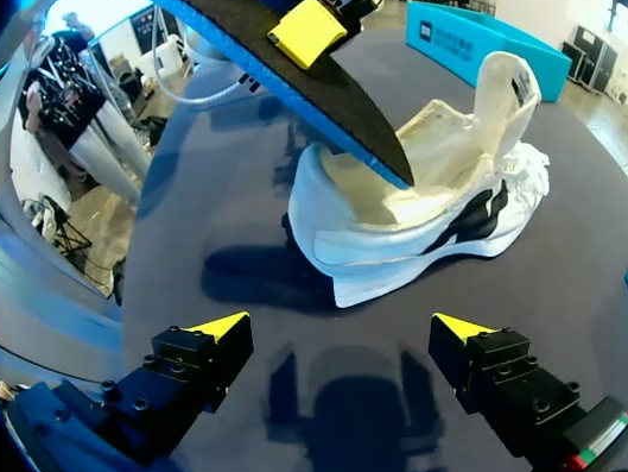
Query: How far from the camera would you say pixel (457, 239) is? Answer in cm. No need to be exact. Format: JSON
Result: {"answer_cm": 18}
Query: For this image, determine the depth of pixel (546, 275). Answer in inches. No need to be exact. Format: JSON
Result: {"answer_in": 7}
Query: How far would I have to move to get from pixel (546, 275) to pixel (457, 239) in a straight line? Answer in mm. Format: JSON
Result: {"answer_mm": 133}
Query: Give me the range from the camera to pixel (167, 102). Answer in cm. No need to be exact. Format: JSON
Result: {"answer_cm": 243}
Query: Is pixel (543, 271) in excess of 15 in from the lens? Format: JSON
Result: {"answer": false}
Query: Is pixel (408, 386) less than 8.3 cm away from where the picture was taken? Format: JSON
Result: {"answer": false}
